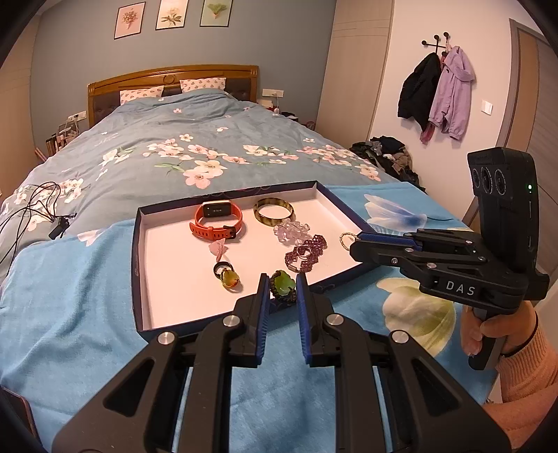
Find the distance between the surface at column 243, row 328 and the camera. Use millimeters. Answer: 77 mm.
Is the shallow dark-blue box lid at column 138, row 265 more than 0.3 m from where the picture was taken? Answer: No.
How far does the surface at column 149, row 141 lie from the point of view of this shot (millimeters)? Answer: 641 mm.
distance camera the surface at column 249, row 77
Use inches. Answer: 71.0 in.
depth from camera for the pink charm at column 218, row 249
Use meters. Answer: 0.246 m.
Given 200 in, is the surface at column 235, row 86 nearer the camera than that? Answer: Yes.
